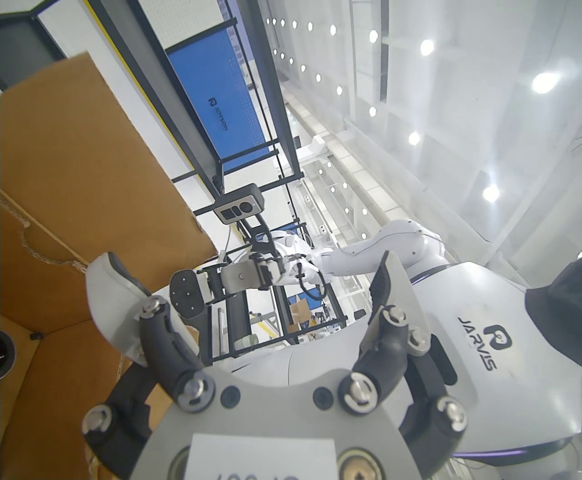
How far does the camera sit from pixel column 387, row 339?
2.8 in
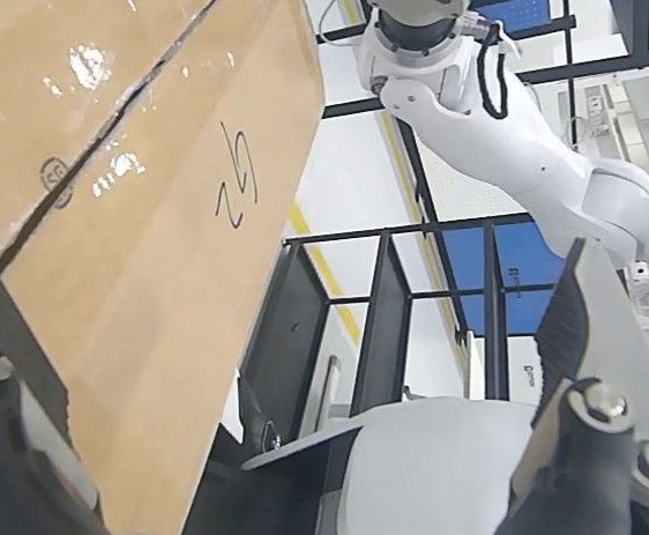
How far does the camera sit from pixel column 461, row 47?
17.0 in
